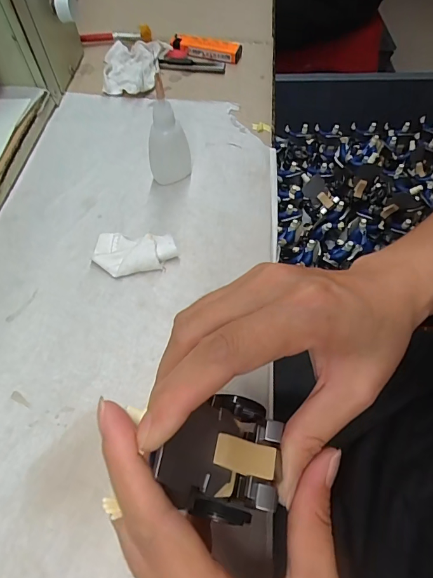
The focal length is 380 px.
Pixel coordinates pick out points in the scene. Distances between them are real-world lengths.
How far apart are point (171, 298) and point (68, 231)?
0.353 feet

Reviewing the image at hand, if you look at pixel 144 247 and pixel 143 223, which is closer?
pixel 144 247

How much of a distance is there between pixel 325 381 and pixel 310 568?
0.212ft

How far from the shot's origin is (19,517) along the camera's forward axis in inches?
7.82

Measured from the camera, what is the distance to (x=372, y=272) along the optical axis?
183 mm

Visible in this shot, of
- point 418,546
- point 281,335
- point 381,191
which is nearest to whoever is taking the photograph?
point 281,335

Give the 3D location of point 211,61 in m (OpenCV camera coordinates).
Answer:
(-0.006, -0.254, 0.422)

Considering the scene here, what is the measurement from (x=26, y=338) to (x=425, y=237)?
25.7 centimetres

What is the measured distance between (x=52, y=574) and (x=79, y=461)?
5.1 cm

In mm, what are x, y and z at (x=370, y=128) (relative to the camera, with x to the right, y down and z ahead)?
(264, -275, 650)

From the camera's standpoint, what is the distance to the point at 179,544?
11.6cm

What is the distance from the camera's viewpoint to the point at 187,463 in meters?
0.14

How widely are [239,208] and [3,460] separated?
23.3cm

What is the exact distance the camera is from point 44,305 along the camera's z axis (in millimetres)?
266

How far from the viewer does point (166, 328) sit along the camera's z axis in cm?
25.5

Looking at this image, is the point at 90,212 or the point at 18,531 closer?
the point at 18,531

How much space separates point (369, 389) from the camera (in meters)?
0.15

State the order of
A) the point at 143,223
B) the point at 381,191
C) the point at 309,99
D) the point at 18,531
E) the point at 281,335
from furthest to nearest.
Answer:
the point at 309,99, the point at 381,191, the point at 143,223, the point at 18,531, the point at 281,335

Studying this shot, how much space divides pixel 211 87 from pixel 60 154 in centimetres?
17.5

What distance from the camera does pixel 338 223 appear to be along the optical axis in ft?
1.83

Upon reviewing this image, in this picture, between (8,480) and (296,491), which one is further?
(8,480)

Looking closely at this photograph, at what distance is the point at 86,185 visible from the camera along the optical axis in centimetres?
32.6

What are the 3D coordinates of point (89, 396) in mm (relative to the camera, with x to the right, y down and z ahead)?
(-78, 65, 232)
